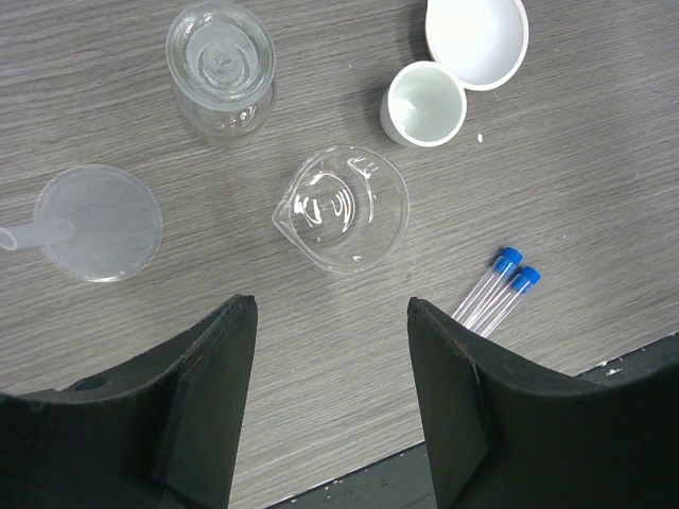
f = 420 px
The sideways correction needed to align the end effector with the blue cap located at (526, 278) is 130 millimetres to the right.
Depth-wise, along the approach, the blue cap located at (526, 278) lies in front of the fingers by 85 millimetres.
